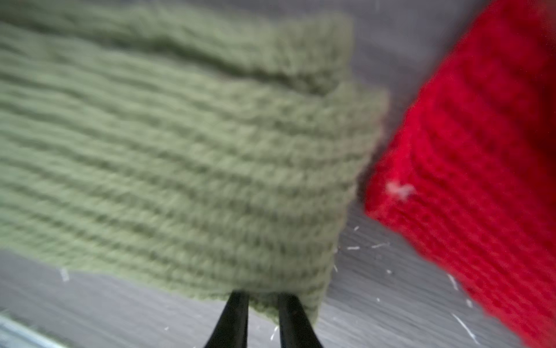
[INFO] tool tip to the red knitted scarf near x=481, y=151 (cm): 9.2
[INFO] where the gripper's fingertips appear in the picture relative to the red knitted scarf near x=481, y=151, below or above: below
